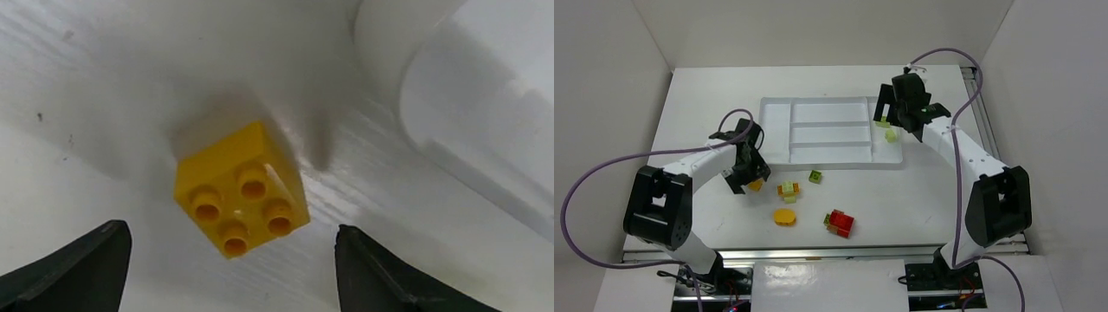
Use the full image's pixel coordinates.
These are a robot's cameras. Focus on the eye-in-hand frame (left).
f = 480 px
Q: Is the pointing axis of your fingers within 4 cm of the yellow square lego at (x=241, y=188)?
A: yes
